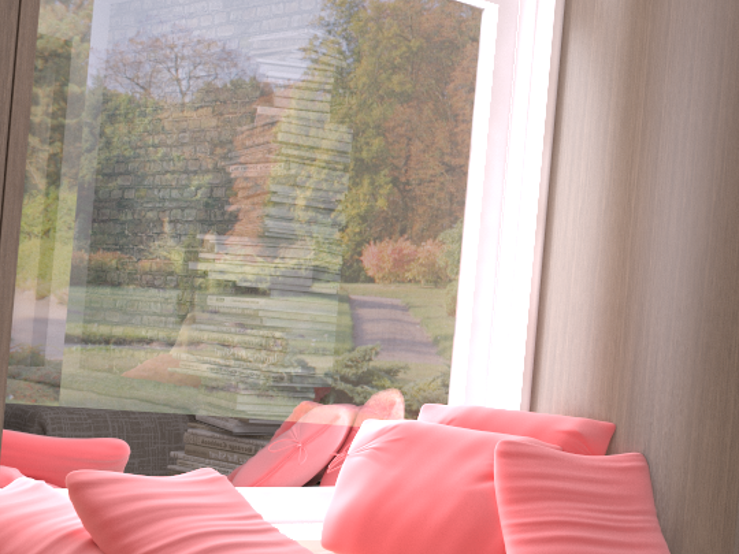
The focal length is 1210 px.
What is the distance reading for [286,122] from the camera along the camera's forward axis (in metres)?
2.54

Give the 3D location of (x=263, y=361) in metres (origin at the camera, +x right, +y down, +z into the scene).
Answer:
(-0.22, 0.18, 2.51)

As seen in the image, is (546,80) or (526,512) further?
(546,80)

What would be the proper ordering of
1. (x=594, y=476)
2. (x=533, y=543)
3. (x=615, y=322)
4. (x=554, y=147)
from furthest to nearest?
(x=554, y=147) → (x=615, y=322) → (x=594, y=476) → (x=533, y=543)

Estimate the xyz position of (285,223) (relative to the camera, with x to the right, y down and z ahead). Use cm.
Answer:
(-17, -11, 254)

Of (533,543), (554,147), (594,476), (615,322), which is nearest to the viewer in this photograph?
(533,543)

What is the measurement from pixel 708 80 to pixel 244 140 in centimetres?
94

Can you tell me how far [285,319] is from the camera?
2.54 m

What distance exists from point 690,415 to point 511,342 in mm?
529

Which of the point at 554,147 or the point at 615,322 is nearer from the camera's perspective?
the point at 615,322

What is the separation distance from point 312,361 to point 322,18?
72 cm

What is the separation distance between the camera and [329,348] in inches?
102

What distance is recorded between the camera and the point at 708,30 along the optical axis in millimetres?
2450

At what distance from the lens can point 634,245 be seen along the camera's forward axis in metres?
2.55

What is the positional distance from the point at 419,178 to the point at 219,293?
1.84 feet

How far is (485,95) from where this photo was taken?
2.84 meters

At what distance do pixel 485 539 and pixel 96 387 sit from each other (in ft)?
2.60

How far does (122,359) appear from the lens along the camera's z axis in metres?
2.34

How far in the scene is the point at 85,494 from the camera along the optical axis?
191 centimetres

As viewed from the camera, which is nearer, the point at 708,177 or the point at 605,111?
the point at 708,177

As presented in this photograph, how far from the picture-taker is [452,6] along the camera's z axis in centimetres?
277

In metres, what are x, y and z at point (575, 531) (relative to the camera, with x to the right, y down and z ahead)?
(0.39, 0.48, 2.25)

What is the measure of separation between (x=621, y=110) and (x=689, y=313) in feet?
1.61
